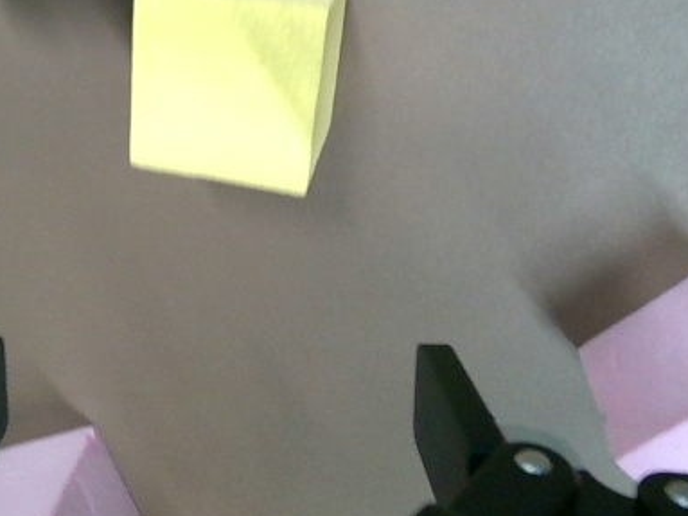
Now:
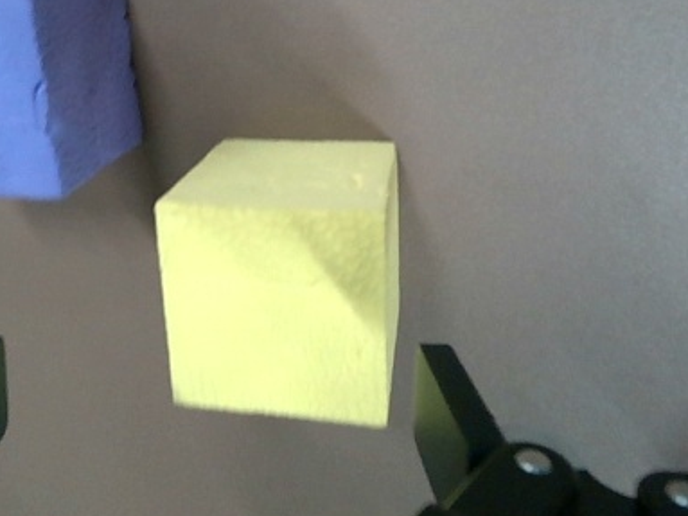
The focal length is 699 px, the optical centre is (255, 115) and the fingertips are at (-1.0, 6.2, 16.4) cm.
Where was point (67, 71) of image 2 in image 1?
out of view
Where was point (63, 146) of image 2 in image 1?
out of view
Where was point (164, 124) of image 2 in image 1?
out of view
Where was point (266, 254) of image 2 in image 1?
[225, 35]
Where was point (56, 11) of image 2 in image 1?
out of view
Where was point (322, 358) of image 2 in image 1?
[260, 132]
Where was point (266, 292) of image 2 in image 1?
[221, 68]
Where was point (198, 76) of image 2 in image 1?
out of view
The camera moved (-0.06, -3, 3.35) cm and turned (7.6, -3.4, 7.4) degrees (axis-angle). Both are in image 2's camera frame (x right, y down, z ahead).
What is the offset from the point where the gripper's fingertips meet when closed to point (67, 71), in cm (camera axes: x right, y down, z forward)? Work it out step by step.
Same point in image 1: out of view, so can't triangulate
Depth by eye ≈ 19.3 cm
Right of the camera = (x − centre x) × depth / focal length = (67 − 255) × 19.3 / 699 = -5.2 cm
Down from the camera = (y − centre y) × depth / focal length = (71 − 115) × 19.3 / 699 = -1.2 cm
Offset = (right, down, depth) − fingertips = (-5.2, -1.2, 19.3) − (-1.0, 6.2, 16.4) = (-4.2, -7.4, 2.9) cm
Between the fingers? no
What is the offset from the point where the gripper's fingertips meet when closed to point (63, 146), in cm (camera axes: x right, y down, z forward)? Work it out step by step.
Same point in image 1: out of view, so can't triangulate
Depth by eye ≈ 19.1 cm
Right of the camera = (x − centre x) × depth / focal length = (63 − 255) × 19.1 / 699 = -5.2 cm
Down from the camera = (y − centre y) × depth / focal length = (146 − 115) × 19.1 / 699 = 0.8 cm
Offset = (right, down, depth) − fingertips = (-5.2, 0.8, 19.1) − (-1.0, 6.2, 16.4) = (-4.2, -5.4, 2.7) cm
Between the fingers? no
